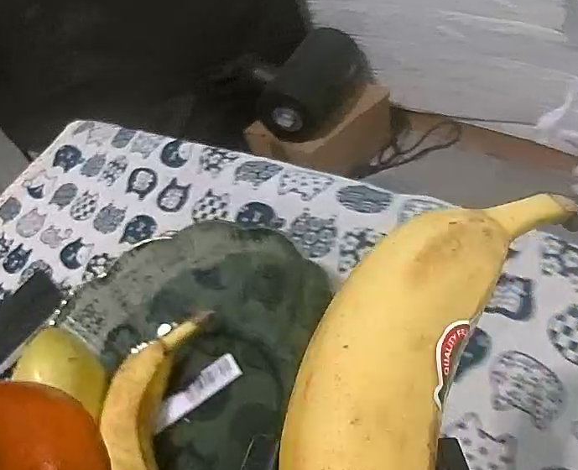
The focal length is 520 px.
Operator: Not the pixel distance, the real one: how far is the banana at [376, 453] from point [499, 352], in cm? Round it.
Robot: About 18 centimeters.
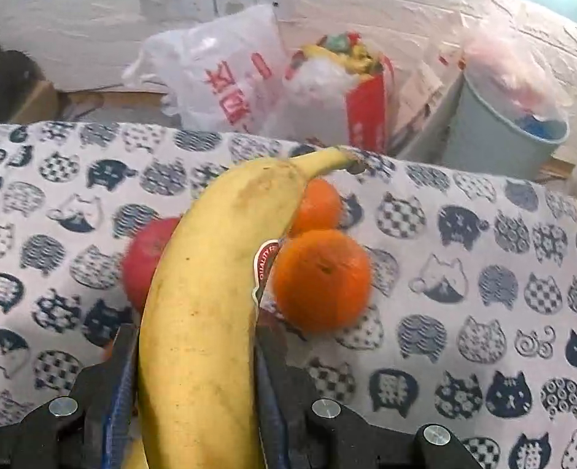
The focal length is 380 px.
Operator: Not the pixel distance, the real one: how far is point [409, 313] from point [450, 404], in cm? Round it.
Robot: About 7 centimeters.
